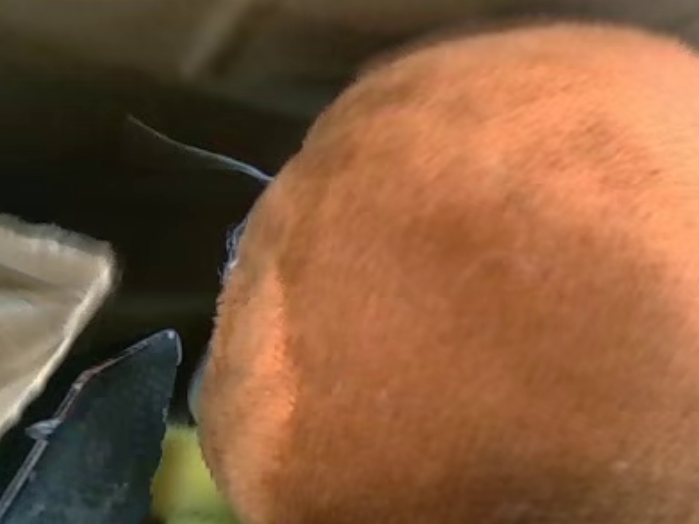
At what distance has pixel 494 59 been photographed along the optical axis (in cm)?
8.1

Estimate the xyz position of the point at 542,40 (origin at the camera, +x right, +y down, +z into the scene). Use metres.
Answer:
(0.023, -0.027, 0.084)

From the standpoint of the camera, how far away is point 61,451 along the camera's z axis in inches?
2.81

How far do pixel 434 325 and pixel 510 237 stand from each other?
1.3cm

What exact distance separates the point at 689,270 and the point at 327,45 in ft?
0.208

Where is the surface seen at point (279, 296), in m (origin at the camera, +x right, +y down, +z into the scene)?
(-0.008, 0.004, 0.085)

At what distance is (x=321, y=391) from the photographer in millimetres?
80

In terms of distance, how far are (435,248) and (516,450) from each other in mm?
24

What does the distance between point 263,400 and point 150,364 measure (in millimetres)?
16

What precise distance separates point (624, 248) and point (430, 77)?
0.029 metres

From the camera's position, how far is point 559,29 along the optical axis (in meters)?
0.088

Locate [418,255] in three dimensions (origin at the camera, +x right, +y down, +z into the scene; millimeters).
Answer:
(8, -1, 81)

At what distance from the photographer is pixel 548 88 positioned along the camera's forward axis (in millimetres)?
79

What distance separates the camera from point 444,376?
0.075 meters

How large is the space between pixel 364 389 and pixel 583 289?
0.085 ft

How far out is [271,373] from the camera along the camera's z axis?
0.083 meters

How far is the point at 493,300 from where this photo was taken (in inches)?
2.90

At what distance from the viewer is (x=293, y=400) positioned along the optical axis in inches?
3.21
